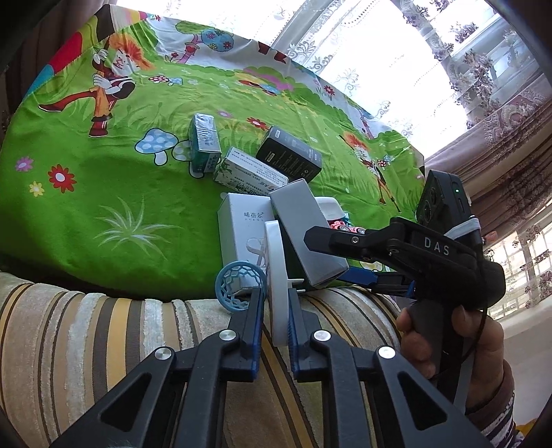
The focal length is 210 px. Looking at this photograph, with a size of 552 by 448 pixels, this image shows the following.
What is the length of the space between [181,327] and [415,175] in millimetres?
651

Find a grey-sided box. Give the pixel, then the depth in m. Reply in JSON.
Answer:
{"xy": [294, 213], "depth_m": 0.176}

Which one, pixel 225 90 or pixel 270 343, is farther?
pixel 225 90

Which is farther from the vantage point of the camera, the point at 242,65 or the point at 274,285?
the point at 242,65

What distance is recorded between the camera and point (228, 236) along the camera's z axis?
17.3cm

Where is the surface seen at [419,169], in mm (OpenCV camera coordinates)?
(437, -205, 497)

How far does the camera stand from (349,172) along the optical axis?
1.303 feet

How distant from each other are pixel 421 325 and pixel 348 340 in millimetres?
63

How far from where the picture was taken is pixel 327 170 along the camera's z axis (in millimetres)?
355

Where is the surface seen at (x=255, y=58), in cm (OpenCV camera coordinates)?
(-4.5, -49.5, 42.9)

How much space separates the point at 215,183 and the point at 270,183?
0.06 metres

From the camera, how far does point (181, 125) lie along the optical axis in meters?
0.23

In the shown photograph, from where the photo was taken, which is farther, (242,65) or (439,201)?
(242,65)

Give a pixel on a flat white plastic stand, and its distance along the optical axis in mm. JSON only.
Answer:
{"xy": [276, 276], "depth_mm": 97}

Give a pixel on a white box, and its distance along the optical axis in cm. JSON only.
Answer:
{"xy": [243, 227], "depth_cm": 17.1}

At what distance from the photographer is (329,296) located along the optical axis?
18.9 cm

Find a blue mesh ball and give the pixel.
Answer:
(238, 286)

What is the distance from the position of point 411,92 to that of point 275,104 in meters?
0.69

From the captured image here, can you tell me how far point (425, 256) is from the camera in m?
0.10

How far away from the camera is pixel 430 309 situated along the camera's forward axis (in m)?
0.12

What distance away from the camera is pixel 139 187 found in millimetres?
172
